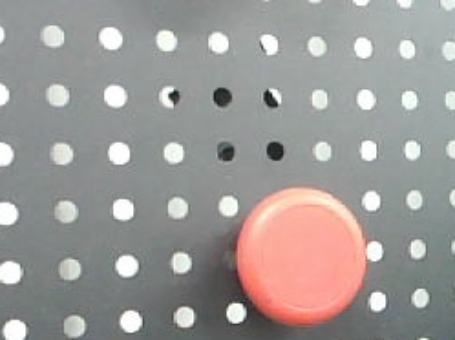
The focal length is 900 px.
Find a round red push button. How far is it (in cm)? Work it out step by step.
Position in the image: (300, 245)
Edges: (302, 189), (302, 324)
Size in the image = 324 - 189 = 135 px
Actual size: about 3.7 cm
Distance = focal length * actual size / size in the image = 900 * 3.7 / 135 = 24.7 cm
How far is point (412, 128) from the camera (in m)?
0.28
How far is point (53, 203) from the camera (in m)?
0.24
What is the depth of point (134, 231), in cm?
25.2
